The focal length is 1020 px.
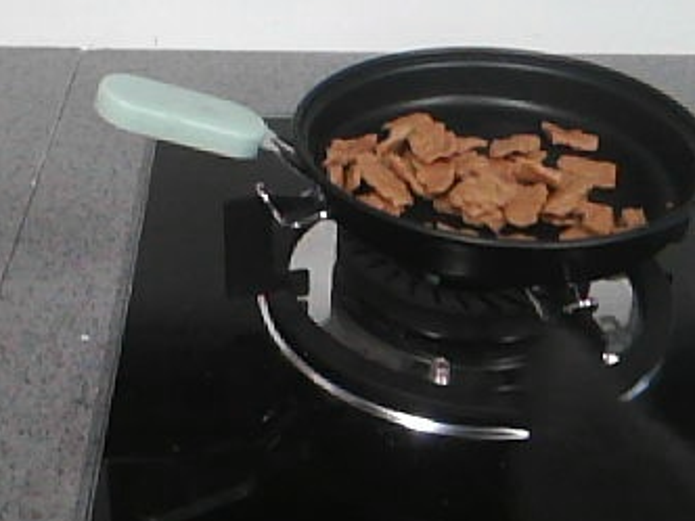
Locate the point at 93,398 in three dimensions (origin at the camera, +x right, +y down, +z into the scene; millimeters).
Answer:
(-103, 56, 413)

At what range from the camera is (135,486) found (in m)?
0.372

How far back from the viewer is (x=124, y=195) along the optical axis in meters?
0.534

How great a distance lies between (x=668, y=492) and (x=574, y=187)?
341 mm

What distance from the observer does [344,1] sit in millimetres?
673

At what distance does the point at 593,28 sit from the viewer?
698 millimetres

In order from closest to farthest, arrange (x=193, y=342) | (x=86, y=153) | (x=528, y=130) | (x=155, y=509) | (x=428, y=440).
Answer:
(x=155, y=509) < (x=428, y=440) < (x=193, y=342) < (x=528, y=130) < (x=86, y=153)

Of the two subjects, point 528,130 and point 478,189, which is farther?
point 528,130

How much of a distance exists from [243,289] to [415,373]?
83 millimetres

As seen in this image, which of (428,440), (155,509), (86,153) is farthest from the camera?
(86,153)

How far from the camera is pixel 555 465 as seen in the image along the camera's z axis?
0.111m

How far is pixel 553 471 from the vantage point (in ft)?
0.366

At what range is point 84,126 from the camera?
1.938 feet

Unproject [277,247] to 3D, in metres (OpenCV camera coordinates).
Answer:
(-0.030, -0.005, 0.442)

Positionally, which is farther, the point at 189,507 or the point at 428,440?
the point at 428,440

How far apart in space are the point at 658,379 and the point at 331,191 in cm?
16.3

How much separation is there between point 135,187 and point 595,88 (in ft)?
0.786

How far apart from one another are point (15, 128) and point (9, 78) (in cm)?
6.8

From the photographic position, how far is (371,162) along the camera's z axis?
0.429 m

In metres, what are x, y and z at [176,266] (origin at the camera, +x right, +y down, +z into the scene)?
(-0.080, 0.003, 0.480)

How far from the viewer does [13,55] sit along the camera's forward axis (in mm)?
663

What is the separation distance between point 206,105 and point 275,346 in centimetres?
11.1

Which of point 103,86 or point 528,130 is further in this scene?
point 528,130
